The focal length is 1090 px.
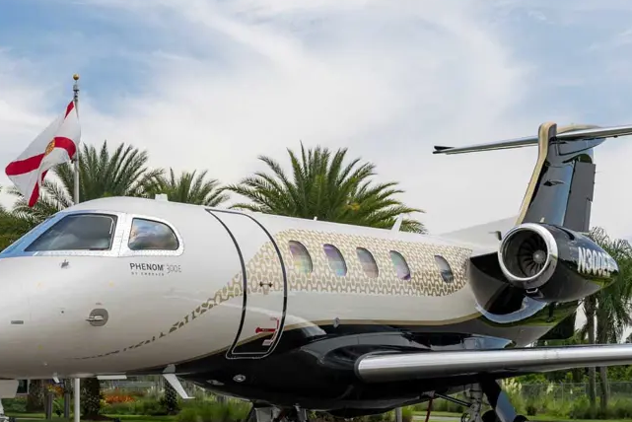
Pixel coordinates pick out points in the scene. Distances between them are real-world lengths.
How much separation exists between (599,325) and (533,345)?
23.6m

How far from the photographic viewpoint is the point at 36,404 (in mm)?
41044

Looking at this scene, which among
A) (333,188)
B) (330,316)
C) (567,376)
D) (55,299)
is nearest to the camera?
(55,299)

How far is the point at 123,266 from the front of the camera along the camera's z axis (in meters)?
10.7

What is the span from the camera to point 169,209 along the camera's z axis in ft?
39.2

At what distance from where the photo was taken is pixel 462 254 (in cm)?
1672

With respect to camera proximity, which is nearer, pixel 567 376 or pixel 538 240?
pixel 538 240

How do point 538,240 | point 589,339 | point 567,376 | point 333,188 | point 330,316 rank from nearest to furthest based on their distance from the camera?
point 330,316 < point 538,240 < point 333,188 < point 589,339 < point 567,376

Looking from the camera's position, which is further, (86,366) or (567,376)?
(567,376)

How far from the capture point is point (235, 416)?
2855cm

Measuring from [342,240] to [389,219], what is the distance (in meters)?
21.1

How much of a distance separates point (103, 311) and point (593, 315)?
33445 mm

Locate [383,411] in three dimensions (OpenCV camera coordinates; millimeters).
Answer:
(914, 2756, 14962)

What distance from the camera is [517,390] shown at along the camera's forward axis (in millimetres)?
49871

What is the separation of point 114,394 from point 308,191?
853 inches

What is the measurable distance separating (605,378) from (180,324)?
33.0m

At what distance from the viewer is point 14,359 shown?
9715 millimetres

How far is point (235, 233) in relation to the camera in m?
12.6

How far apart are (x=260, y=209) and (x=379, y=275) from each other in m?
20.5

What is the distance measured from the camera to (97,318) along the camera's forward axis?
408 inches

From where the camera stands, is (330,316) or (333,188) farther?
(333,188)

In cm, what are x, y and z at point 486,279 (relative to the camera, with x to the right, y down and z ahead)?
(257, 104, 1659)

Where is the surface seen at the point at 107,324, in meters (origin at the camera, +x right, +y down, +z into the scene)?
(-2.03, 1.11, 10.49)
